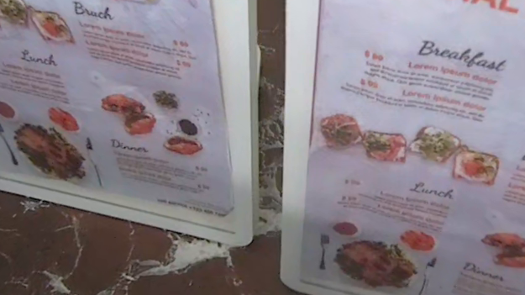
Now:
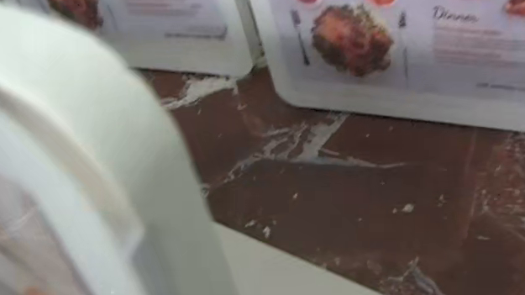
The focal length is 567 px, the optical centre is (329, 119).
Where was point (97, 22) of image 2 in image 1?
[76, 173]
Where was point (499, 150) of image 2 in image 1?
out of view
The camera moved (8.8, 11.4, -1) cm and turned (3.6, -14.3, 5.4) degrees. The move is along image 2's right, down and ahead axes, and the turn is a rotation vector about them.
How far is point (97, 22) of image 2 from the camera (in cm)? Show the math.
Match in image 1: (76, 173)
Lens distortion: small, but non-square pixels can throw off triangulation
Estimated depth ≈ 34.9 cm
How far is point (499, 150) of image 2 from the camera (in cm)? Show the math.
Match in image 1: out of view, so can't triangulate
Estimated depth ≈ 27.5 cm
